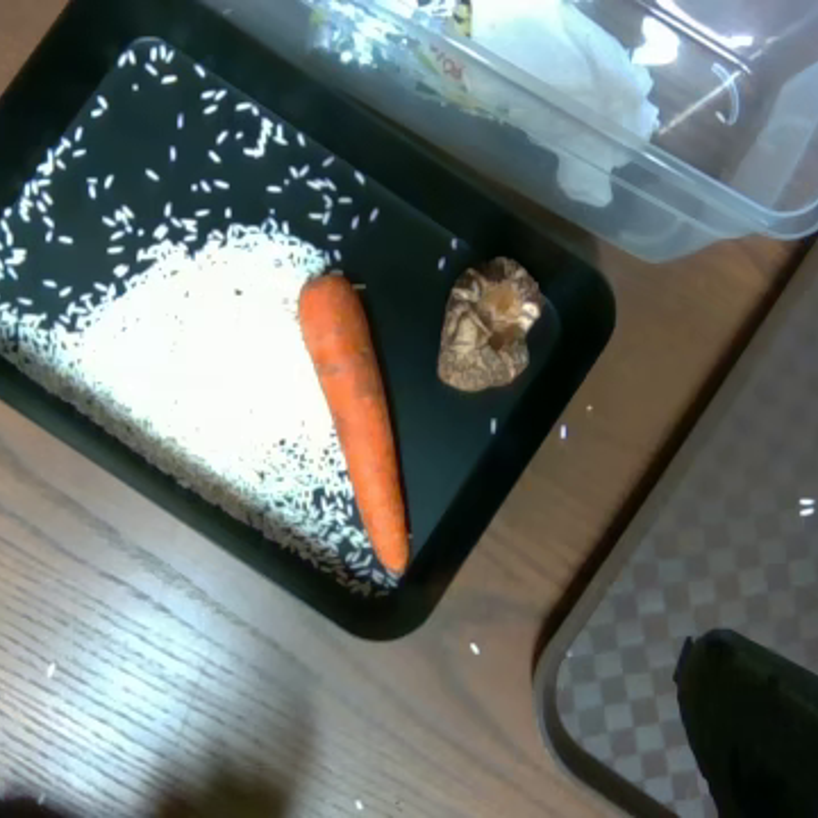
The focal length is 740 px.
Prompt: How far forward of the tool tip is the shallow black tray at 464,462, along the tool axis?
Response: around 22.9 centimeters

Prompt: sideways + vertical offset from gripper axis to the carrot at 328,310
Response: 0.4 centimeters to the left / 3.1 centimeters down

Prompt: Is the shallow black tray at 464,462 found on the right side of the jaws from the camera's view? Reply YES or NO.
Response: YES

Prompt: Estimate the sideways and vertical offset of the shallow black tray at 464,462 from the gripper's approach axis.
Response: 6.0 centimeters to the right / 10.2 centimeters down

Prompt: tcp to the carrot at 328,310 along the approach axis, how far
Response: around 24.0 centimeters

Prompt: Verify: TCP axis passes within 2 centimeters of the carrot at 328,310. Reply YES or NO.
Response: NO

